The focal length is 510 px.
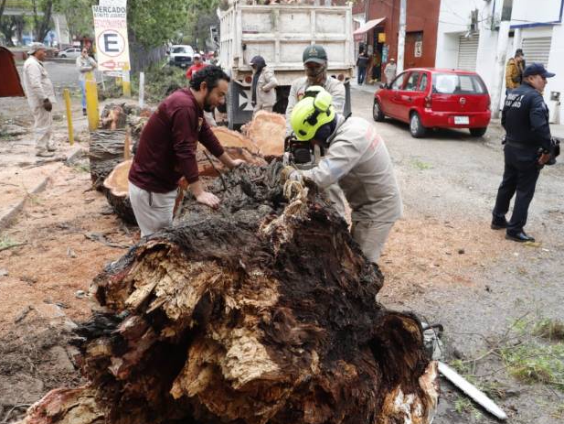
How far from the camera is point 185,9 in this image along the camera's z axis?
21.4 m

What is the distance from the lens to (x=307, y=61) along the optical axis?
19.2 ft

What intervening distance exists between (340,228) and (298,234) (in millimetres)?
296

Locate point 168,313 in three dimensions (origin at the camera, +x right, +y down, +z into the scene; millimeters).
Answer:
(-387, 348, 1771)

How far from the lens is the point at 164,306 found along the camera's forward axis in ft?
5.86

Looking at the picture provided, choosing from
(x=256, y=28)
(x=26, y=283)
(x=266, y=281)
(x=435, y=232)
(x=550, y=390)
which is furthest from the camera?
(x=256, y=28)

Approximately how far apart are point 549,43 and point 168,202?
14636mm

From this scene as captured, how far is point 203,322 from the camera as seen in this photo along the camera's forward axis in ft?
6.20

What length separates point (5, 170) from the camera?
8.46 m

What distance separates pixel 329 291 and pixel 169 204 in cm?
217

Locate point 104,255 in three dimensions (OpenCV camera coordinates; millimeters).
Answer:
(-1739, 431, 5111)

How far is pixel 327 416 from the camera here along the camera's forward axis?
2.07 meters

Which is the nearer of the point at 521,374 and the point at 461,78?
the point at 521,374

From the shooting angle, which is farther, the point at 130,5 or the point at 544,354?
the point at 130,5

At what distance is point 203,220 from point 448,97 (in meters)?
10.1

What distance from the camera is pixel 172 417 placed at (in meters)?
2.15

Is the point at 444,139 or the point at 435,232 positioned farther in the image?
the point at 444,139

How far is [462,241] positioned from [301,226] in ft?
13.0

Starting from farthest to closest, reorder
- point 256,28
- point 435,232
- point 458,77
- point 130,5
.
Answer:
point 130,5 → point 458,77 → point 256,28 → point 435,232

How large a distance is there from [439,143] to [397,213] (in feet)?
27.4

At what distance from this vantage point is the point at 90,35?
38300mm

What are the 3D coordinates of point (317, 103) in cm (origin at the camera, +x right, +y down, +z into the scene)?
(22, -65, 304)

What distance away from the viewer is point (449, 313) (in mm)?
4165
